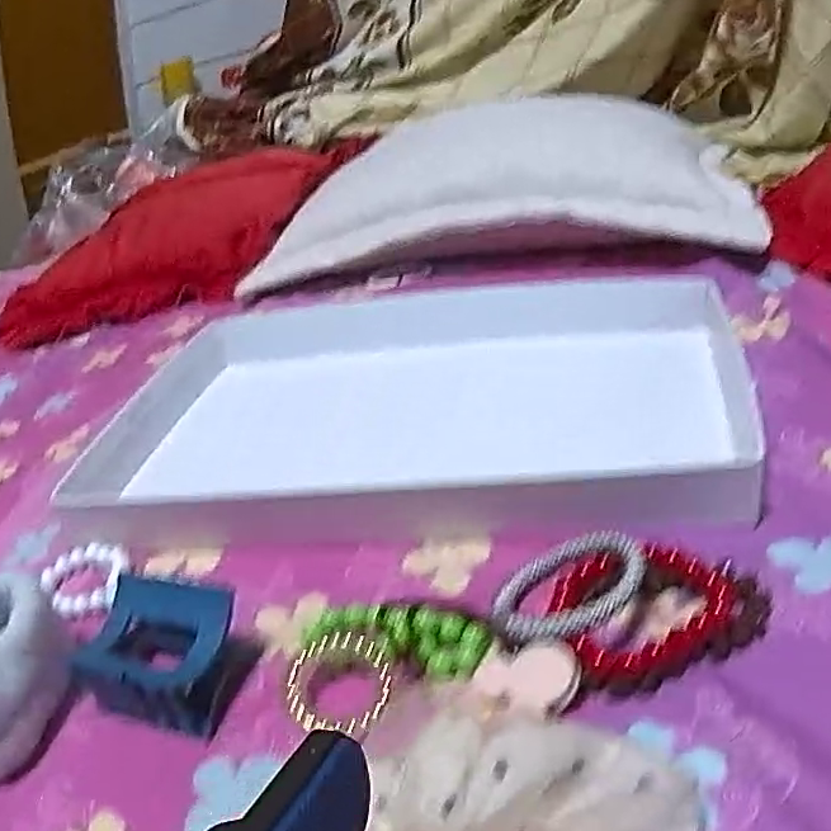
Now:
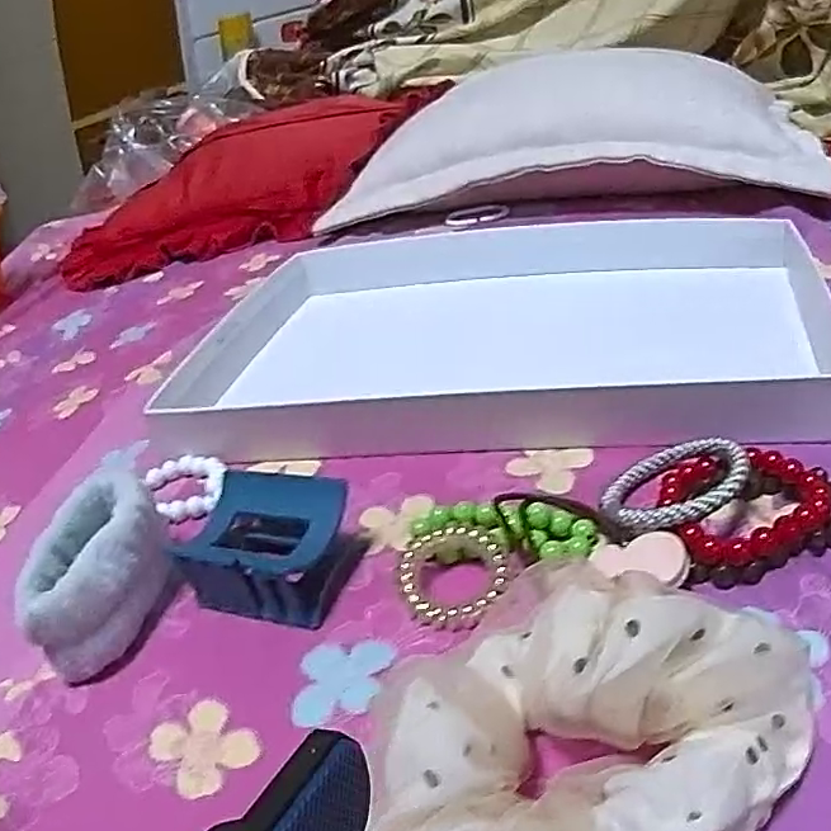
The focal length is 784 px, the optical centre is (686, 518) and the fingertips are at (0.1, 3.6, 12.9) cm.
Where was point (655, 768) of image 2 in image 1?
out of view
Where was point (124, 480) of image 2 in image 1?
[22, 582]
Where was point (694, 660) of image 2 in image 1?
[572, 796]
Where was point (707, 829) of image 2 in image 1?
out of view
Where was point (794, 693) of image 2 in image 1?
[683, 824]
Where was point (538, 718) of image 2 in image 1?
out of view
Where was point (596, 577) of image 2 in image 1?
[477, 701]
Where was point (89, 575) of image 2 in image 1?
out of view
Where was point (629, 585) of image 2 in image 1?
[507, 714]
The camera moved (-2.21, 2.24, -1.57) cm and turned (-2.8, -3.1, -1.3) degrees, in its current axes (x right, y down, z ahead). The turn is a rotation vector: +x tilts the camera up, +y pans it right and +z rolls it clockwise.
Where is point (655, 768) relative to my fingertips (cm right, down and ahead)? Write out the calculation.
Match in image 1: out of view, so can't triangulate
Depth ~ 17.7 cm
Right of the camera ~ -0.7 cm
Down from the camera ~ 5.9 cm
From the fingertips = (right, down, depth) - fingertips = (-0.7, 5.9, 17.7) - (0.1, 3.6, 12.9) = (-0.8, 2.3, 4.8) cm
Is that point where the fingertips would close? no
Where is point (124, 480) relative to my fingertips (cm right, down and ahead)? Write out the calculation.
Match in image 1: (22, 582)
Lens distortion: too large to triangulate
Depth ~ 24.4 cm
Right of the camera ~ -21.5 cm
Down from the camera ~ -1.5 cm
From the fingertips = (right, down, depth) - fingertips = (-21.5, -1.5, 24.4) - (0.1, 3.6, 12.9) = (-21.6, -5.1, 11.5) cm
Is that point where the fingertips would close? no
